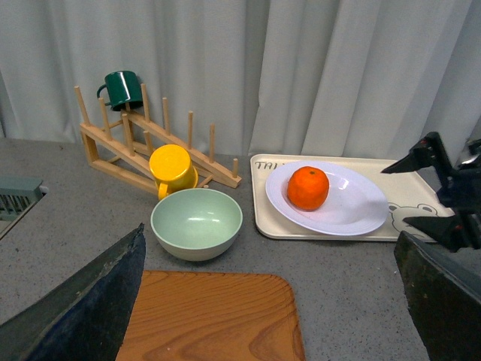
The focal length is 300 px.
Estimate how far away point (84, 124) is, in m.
0.589
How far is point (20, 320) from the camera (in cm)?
6.2
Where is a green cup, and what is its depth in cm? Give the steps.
Pixel: (122, 84)
Edge pixels: (116, 71), (121, 109)
Apparent span = sqrt((121 - 116)^2 + (109 - 71)^2) = 38 px
Actual span ≈ 7.9 cm
Distance = focal length * actual span / apparent span = 300 * 7.9 / 38 = 62.4 cm
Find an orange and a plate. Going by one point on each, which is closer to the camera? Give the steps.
Orange: at (308, 187), depth ≈ 51.8 cm
Plate: at (355, 210), depth ≈ 57.5 cm
Comparison: 51.8 < 57.5
Closer to the camera: orange
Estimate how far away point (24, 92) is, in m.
0.665
